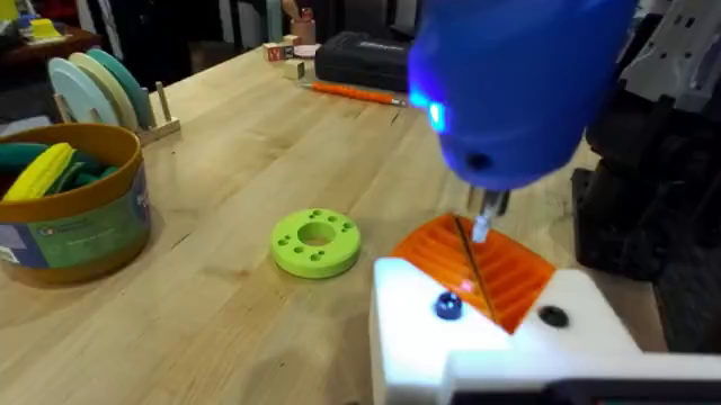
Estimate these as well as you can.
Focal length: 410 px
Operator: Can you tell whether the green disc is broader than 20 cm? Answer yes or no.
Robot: no
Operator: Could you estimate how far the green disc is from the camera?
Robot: 42.5 cm
